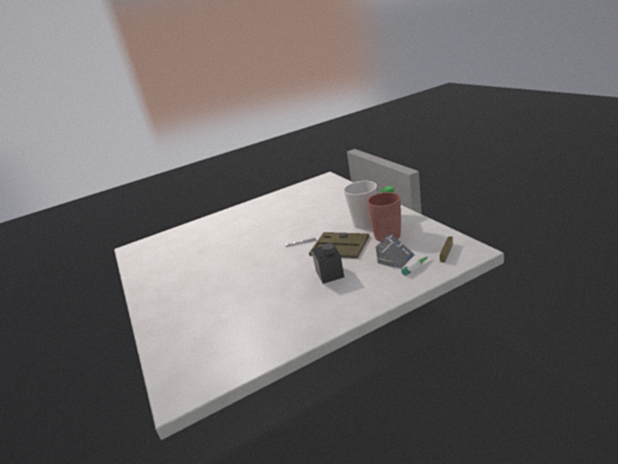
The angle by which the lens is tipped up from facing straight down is 63°.
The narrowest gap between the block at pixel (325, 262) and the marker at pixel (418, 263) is 12.9 centimetres.
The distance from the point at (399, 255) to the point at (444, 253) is 10.1 centimetres.
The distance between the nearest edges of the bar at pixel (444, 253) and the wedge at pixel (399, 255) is 6.3 centimetres.
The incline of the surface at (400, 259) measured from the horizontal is 36°.
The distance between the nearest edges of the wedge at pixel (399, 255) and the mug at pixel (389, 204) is 3.2 centimetres.
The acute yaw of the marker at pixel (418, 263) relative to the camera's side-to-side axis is 37°.
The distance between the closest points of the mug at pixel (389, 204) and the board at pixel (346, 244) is 1.2 centimetres.
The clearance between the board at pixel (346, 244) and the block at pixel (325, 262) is 3.2 centimetres.
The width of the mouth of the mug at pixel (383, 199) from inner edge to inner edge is 7.5 centimetres.
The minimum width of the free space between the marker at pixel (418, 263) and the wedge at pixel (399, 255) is 1.6 centimetres.
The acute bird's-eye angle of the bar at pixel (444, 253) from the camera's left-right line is 62°.
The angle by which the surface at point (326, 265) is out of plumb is 0°.
